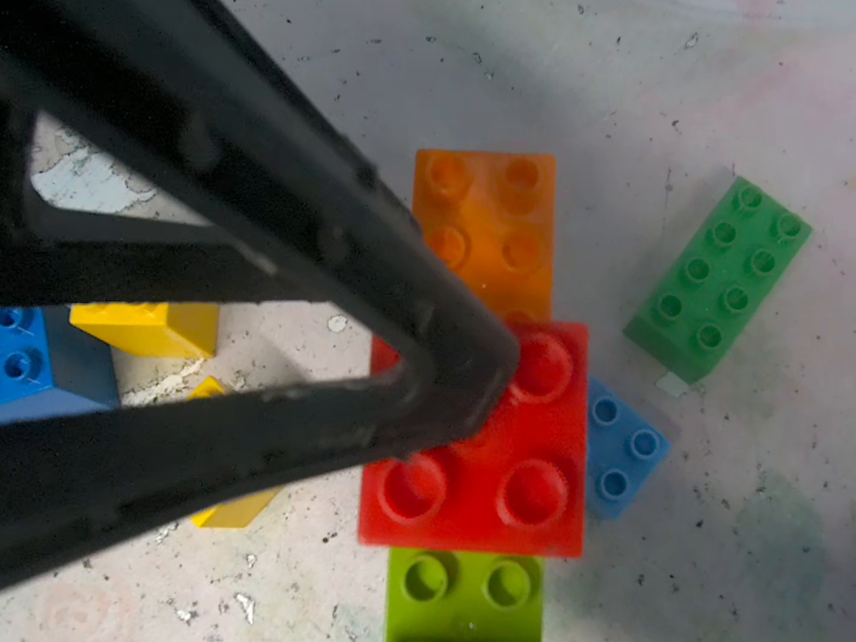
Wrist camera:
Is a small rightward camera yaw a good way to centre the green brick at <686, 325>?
Yes.
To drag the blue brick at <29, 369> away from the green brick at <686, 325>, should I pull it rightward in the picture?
No.
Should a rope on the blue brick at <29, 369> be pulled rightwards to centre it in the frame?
Yes.
